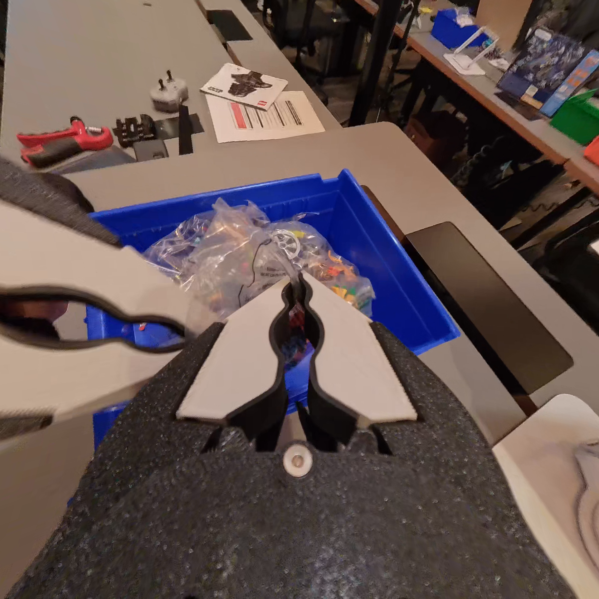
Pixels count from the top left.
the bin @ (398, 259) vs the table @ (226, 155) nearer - The bin
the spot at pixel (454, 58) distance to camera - 141.9cm
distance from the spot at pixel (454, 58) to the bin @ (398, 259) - 193.0cm
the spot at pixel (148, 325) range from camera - 28.0cm
